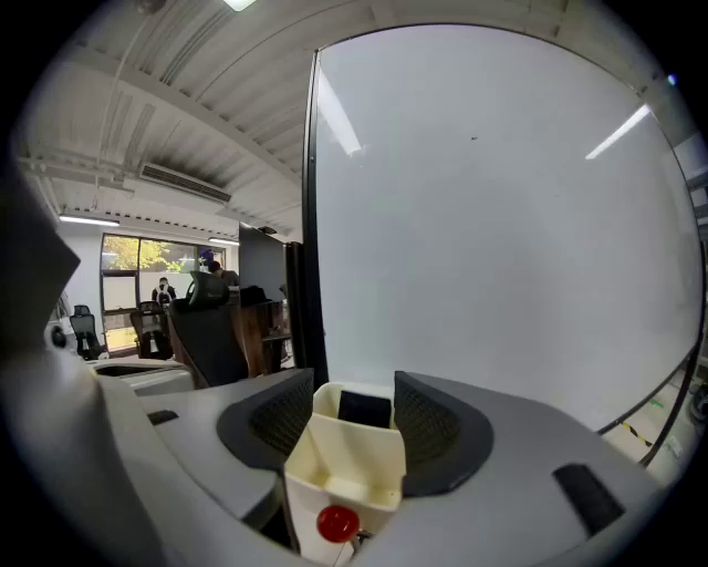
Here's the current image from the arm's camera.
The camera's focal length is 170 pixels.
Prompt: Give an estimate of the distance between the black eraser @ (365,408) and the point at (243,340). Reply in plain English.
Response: It's about 223.7 centimeters.

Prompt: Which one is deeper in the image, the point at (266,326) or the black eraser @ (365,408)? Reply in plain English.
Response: The point at (266,326) is further away.

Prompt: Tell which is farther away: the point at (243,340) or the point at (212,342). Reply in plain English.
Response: It would be the point at (243,340).

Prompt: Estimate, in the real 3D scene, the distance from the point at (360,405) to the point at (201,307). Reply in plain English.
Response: Roughly 94.4 centimeters.

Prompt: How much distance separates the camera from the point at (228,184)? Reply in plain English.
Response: I'd estimate 317.4 centimeters.

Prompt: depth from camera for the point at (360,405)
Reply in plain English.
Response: I'd estimate 14.3 centimeters.

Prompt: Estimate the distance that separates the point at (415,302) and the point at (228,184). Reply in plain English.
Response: Around 502.0 centimeters.

